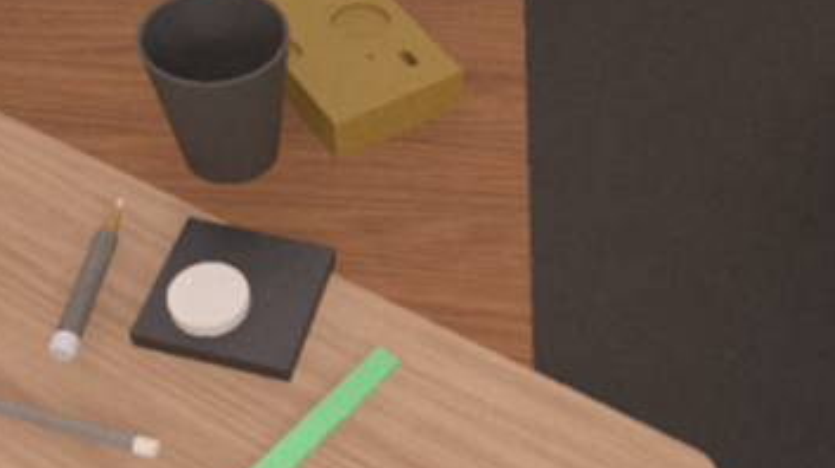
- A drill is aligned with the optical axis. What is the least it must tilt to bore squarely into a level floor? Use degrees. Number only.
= 40
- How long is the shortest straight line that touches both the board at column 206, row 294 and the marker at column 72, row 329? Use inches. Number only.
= 1
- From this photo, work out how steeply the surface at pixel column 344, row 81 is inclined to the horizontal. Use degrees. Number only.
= 0
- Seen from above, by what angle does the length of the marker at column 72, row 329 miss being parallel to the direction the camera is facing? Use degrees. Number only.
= 4
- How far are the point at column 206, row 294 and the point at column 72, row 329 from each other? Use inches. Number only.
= 3
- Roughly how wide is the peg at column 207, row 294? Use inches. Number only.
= 2
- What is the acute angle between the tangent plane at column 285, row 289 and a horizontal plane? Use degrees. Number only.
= 0
